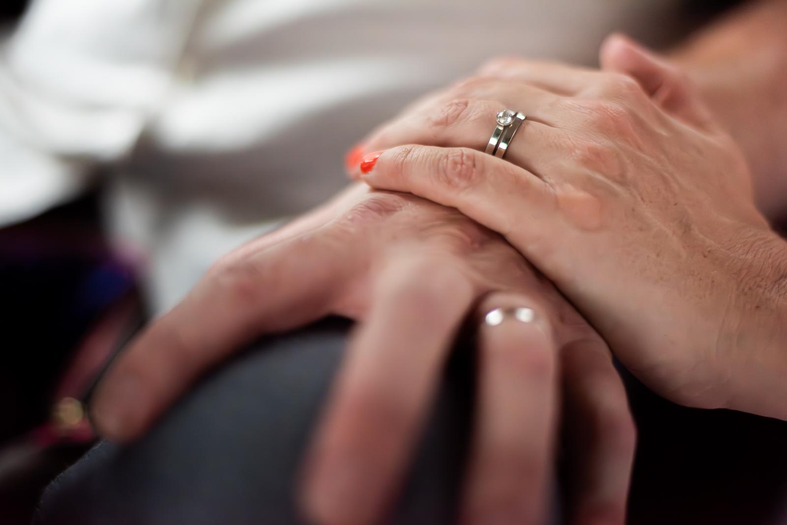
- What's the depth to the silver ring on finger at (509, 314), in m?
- From where the picture was taken, the silver ring on finger at (509, 314) is about 0.287 m away.
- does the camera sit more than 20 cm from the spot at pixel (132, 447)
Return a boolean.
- True
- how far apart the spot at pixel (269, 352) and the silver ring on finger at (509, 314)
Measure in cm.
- Between the spot at pixel (269, 352) and the silver ring on finger at (509, 314), the distance is 9.0 cm.
